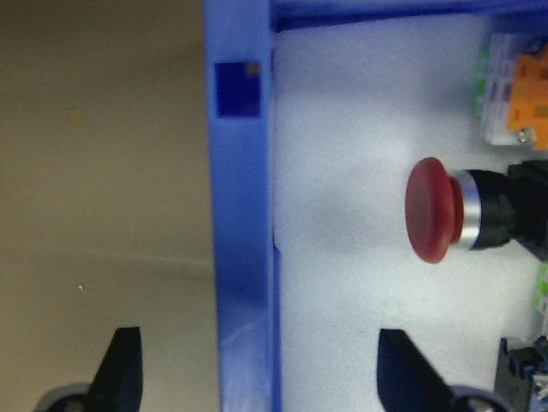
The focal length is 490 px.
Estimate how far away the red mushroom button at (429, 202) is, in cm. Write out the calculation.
Real span ~ 3.7 cm
Endpoints: (427, 158), (433, 263)
Span in pixels = sqrt((433 - 427)**2 + (263 - 158)**2) = 105 px
Distance = focal length * real span / span in pixels = 490 * 3.7 / 105 = 17.3 cm
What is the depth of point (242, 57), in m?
0.087
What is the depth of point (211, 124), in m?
0.092
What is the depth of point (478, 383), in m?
0.220
